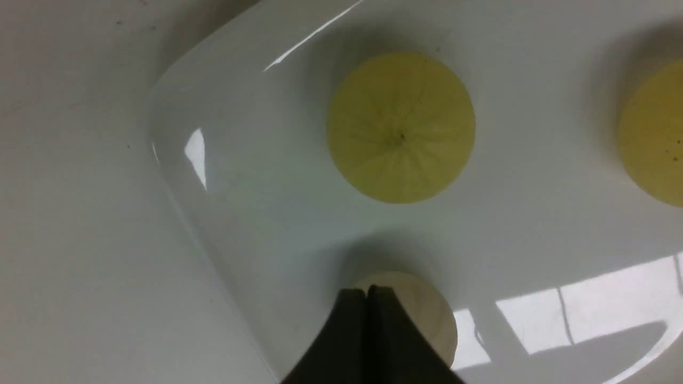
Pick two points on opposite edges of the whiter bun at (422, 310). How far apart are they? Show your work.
Physical span ≈ 4.3 cm
Edge pixels: (377, 273), (457, 339)
Span in the image = √((457 - 377)² + (339 - 273)²) = 104 px
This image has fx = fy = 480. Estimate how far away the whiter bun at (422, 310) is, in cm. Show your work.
Depth = focal length × physical span / span in the image = 480 × 4.3 / 104 = 19.8 cm
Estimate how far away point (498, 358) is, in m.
0.226
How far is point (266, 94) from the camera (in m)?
0.201
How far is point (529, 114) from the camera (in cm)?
20.1
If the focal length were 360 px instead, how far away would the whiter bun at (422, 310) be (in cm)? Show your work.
Depth = focal length × physical span / span in the image = 360 × 4.3 / 104 = 14.9 cm
